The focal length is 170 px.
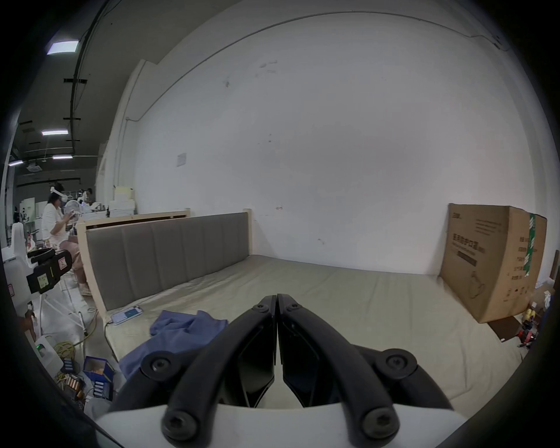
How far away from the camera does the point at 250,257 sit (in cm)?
131.1

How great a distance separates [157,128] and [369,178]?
10.745 ft

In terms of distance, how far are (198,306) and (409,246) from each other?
126.5 cm

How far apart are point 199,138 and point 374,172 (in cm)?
178.4

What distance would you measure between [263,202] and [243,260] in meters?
0.489

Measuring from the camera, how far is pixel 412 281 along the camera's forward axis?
29.79 inches

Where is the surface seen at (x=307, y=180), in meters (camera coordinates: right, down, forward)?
(0.198, -0.314, 1.149)

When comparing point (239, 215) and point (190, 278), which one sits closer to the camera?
point (190, 278)

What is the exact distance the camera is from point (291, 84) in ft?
3.551

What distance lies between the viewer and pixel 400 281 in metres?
0.794

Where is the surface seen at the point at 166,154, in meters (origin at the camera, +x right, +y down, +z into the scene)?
(-1.692, -1.037, 1.941)

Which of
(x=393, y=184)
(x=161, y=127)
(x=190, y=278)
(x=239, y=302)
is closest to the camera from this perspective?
(x=239, y=302)

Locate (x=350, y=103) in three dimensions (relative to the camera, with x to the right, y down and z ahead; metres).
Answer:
(0.509, -0.874, 0.924)

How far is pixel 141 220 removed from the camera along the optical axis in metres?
1.173

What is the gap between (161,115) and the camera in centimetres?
201.8

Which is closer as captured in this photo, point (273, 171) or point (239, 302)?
point (239, 302)

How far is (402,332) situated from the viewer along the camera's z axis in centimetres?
40.2

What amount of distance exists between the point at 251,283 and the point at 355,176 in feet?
3.048

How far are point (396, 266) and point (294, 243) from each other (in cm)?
77.5

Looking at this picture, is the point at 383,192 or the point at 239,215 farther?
the point at 239,215

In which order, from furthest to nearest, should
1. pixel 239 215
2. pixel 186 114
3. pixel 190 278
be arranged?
pixel 186 114 → pixel 239 215 → pixel 190 278

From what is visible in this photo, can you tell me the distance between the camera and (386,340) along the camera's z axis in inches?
15.42

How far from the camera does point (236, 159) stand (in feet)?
4.577
